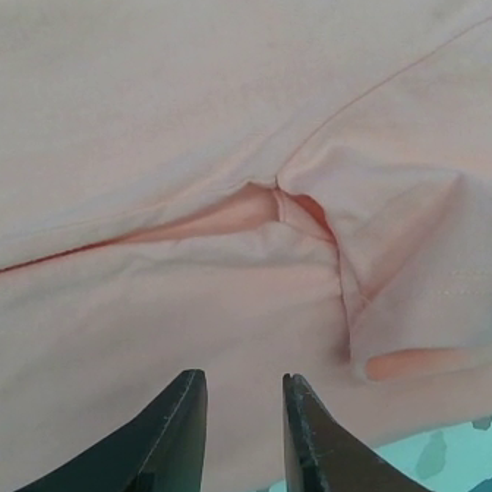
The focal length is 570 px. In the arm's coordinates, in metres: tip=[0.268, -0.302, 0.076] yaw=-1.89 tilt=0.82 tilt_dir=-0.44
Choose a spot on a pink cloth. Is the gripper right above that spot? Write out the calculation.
Pink cloth: at (413, 172)
Where the gripper would land: (227, 351)
Offset right in the image ≈ 0.067 m
Offset up in the image ≈ 0.066 m
Image right, in the arm's axes = (cos(yaw), sin(yaw)) = (cos(-1.89), sin(-1.89)) = (-0.314, -0.949)
Image up, in the arm's axes = (-sin(yaw), cos(yaw)) = (0.949, -0.314)
Move = offset right · image right + offset up · image up = 0.067 · (-0.314, -0.949) + 0.066 · (0.949, -0.314) = (0.042, -0.084) m
Goal = tip + move = (0.268, -0.302) + (0.042, -0.084) = (0.310, -0.386) m
Length of the move = √(0.042² + (-0.084)²) = 0.094 m
Lined up (within 0.02 m)? 0.094 ≥ 0.02, so no
